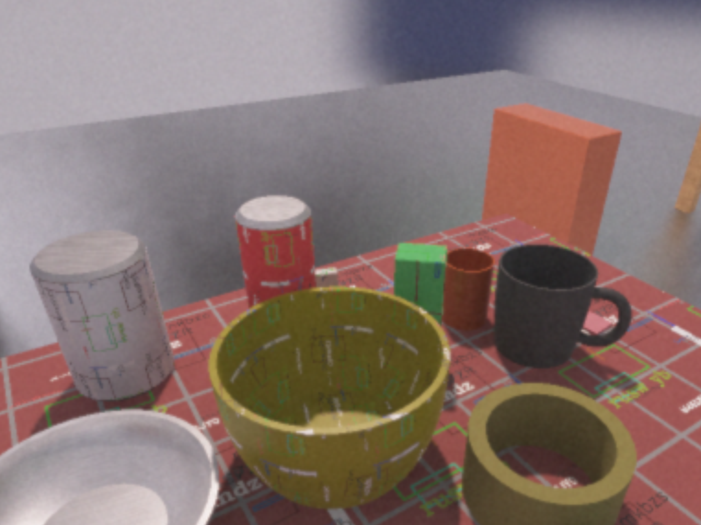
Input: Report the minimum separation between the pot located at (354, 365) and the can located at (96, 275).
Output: approx. 3 inches
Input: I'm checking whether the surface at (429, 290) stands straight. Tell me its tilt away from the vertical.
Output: approx. 0°
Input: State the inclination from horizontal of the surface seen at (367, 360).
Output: approx. 73°
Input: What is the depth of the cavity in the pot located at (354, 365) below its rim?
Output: approx. 3 inches
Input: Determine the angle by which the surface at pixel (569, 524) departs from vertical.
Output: approx. 0°
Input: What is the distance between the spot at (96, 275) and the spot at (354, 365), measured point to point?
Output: approx. 7 inches
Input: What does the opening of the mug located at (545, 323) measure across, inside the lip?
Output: approx. 3 inches
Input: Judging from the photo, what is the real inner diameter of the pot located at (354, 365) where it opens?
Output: approx. 5 inches
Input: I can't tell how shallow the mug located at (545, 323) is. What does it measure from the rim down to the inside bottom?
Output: approx. 3 inches
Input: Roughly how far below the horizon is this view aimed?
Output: approx. 28°
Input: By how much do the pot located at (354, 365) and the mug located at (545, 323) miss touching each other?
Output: approx. 4 inches
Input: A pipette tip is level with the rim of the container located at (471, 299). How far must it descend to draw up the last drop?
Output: approx. 2 inches
